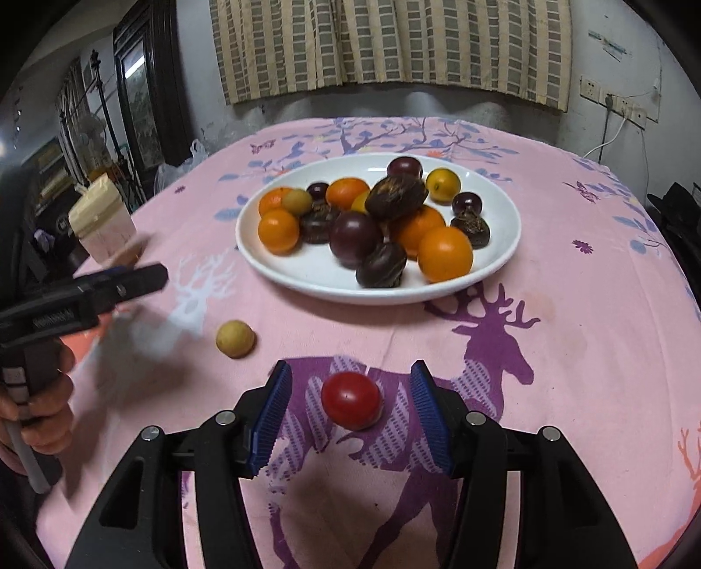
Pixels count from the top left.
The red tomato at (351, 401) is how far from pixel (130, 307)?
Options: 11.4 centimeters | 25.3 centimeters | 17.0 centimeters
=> 25.3 centimeters
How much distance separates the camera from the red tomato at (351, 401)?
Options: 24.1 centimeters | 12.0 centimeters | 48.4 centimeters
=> 12.0 centimeters
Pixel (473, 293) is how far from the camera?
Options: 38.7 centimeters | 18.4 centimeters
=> 18.4 centimeters
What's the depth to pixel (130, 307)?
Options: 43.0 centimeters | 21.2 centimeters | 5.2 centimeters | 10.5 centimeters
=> 21.2 centimeters
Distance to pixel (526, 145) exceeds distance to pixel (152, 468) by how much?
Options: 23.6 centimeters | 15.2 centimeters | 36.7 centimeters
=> 36.7 centimeters
